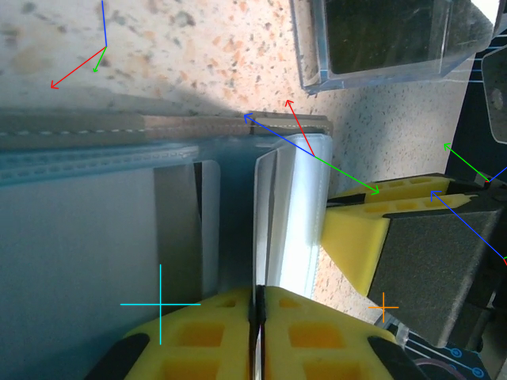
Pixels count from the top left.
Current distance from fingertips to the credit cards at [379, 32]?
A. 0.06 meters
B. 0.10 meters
B. 0.10 meters

